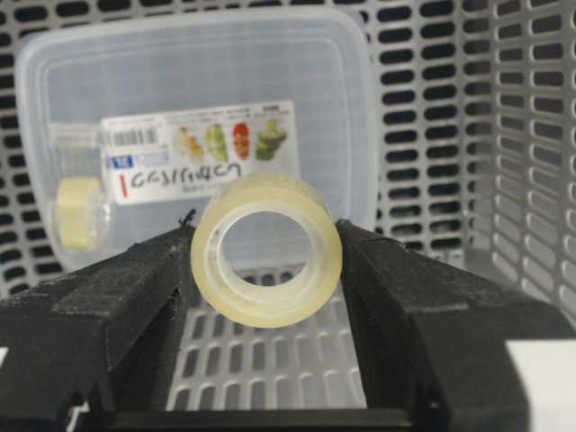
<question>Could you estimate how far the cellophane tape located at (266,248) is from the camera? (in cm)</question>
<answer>36.3 centimetres</answer>
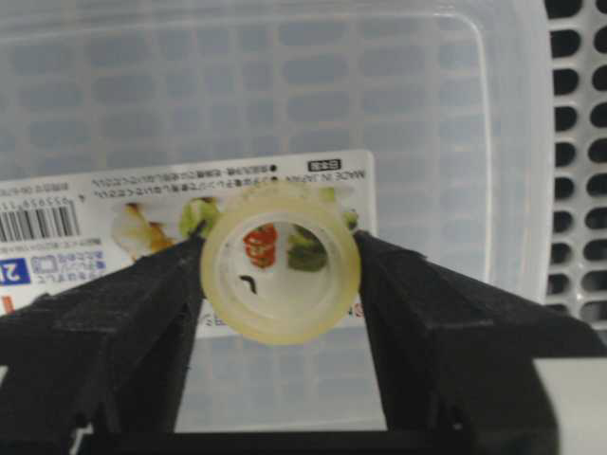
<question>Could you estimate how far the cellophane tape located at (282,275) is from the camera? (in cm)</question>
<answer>17.3 centimetres</answer>
